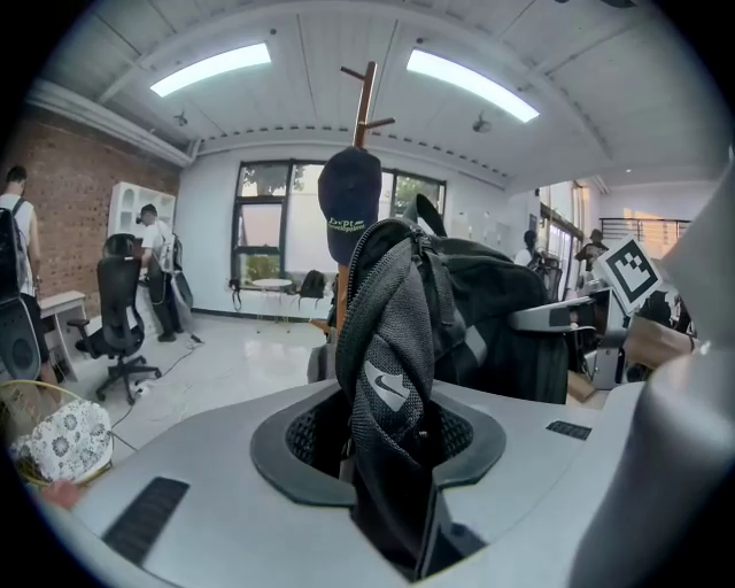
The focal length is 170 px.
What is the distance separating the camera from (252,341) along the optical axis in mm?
1769

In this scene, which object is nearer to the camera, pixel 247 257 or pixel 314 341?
pixel 314 341

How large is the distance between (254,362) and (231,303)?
58.44 inches

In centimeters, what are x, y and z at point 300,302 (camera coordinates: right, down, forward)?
(-105.1, 13.1, 244.2)

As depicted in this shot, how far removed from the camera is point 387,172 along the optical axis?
8.236ft

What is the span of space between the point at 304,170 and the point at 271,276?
1.789 metres

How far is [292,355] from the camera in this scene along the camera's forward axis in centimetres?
165.0

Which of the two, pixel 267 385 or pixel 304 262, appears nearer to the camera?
pixel 267 385

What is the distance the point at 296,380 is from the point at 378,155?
305.0 centimetres

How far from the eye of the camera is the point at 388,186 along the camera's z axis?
2554 millimetres

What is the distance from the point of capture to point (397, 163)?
2.366 metres

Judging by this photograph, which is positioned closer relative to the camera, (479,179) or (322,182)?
(322,182)

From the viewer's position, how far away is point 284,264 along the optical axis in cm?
253.0

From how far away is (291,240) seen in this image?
8.200ft

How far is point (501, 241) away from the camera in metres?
2.288

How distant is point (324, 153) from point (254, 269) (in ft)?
6.961

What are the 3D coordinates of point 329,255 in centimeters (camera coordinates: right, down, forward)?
(-67.0, -60.0, 264.0)

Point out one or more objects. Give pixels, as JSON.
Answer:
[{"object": "mesh shoulder strap", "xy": [385, 346]}]
